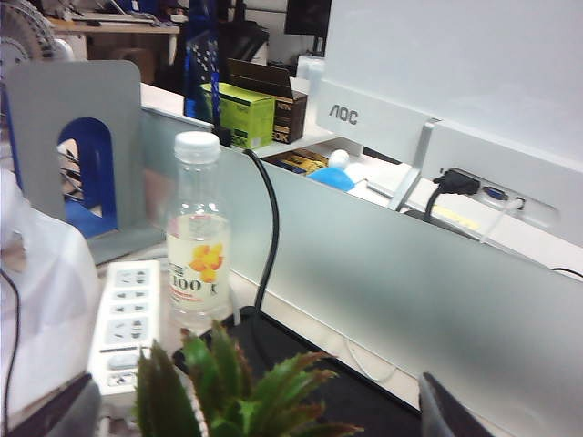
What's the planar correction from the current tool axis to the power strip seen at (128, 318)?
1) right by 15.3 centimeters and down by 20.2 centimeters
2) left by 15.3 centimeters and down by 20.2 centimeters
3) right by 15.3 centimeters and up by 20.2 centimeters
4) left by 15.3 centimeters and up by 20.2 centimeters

2

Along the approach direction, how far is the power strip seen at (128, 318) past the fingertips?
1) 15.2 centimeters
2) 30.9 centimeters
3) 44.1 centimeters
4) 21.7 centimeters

4

